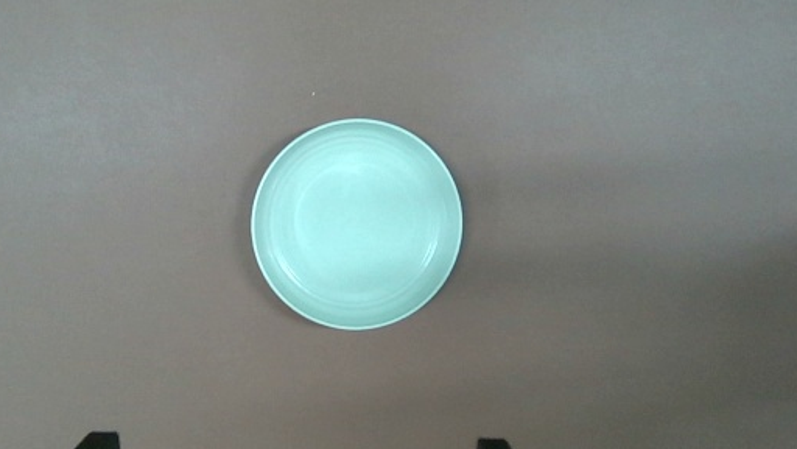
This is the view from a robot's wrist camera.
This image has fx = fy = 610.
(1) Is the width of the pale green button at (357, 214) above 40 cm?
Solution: No
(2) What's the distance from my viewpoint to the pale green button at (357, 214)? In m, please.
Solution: About 0.530 m
